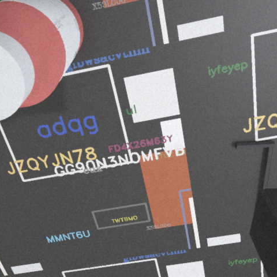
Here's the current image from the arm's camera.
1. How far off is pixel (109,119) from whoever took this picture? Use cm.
22.9 centimetres
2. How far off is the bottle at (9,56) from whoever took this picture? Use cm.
10.9 centimetres
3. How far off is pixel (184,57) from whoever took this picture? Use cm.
21.1 centimetres
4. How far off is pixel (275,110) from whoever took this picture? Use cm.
22.8 centimetres
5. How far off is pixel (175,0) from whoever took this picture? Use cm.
19.5 centimetres
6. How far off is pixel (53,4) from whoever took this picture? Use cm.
16.4 centimetres
